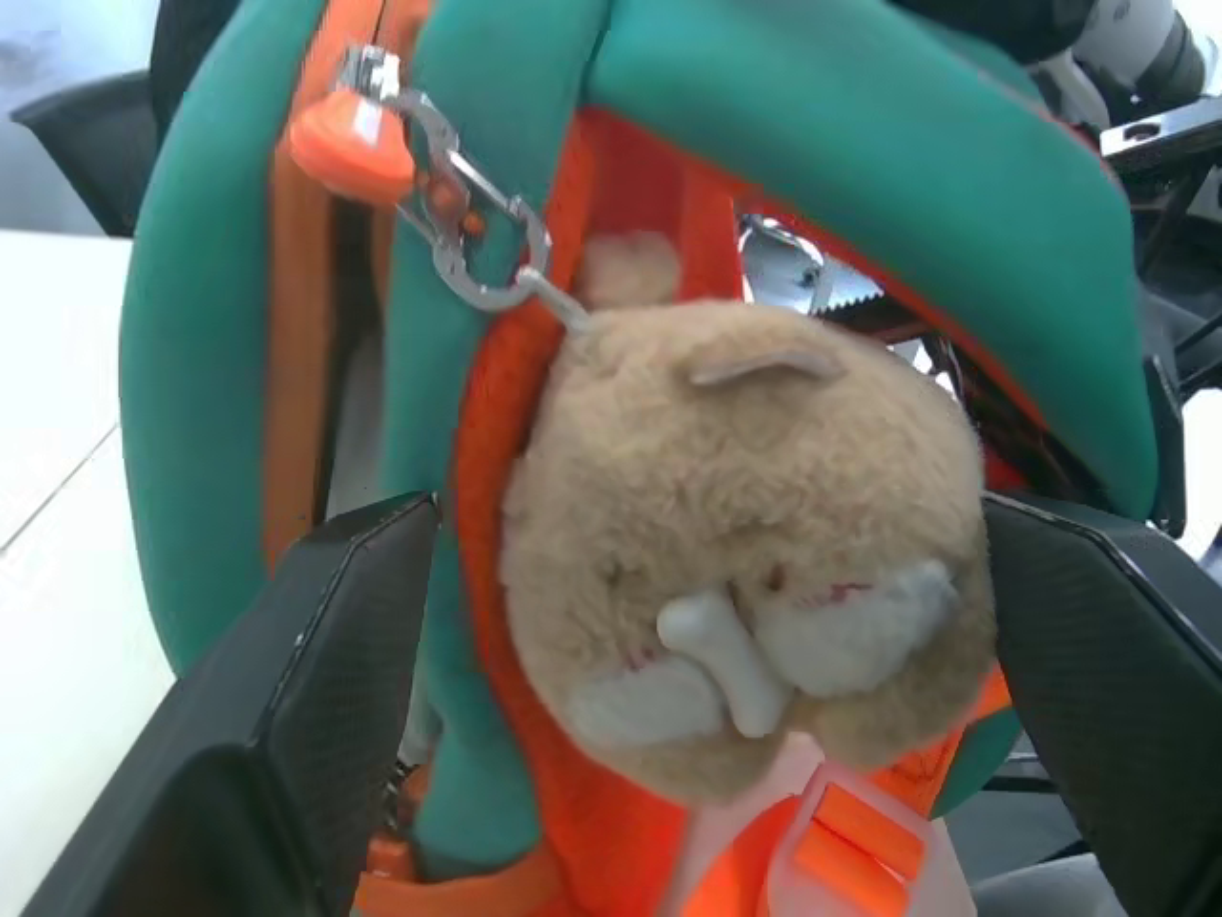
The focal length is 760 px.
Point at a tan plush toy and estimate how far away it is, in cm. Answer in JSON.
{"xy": [745, 558], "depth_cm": 8.6}
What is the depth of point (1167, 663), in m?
0.064
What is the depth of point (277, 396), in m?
0.107
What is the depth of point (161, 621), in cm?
11.4
